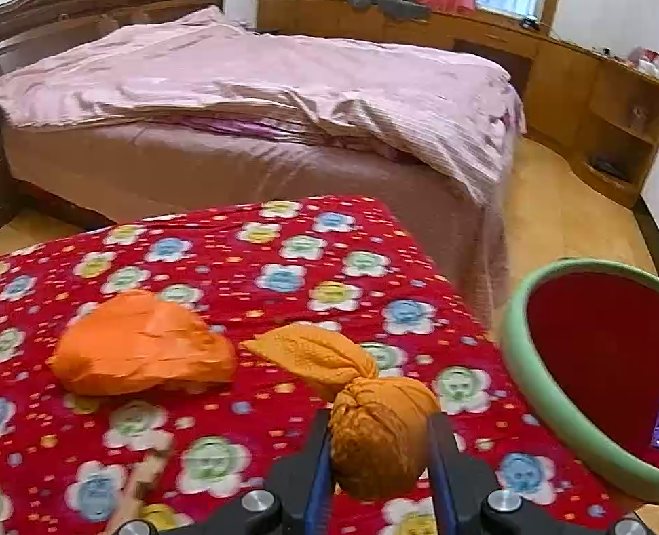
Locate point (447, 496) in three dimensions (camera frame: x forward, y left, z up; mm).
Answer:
(73, -23, -46)

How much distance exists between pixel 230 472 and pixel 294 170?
0.742 metres

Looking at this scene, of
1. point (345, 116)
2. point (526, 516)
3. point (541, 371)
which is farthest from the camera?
point (345, 116)

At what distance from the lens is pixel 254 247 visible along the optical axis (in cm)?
37.4

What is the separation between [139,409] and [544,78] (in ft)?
9.983

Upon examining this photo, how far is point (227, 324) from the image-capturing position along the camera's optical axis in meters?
0.293

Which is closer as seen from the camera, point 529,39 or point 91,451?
point 91,451

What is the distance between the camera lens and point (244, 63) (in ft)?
4.746

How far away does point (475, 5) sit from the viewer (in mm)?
2712

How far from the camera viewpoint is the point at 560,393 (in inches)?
8.79

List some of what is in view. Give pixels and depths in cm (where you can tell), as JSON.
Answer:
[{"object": "bin", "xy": [535, 389], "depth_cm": 23.5}, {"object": "red flowered blanket", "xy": [19, 477]}]

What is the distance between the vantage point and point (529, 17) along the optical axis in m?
2.592

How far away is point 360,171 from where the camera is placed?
826mm

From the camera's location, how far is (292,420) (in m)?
0.231

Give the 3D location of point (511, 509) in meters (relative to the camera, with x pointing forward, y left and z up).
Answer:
(0.062, -0.033, -0.044)

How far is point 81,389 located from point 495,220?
76.6 cm

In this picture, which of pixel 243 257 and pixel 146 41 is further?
pixel 146 41

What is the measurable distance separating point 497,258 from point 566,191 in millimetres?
1566
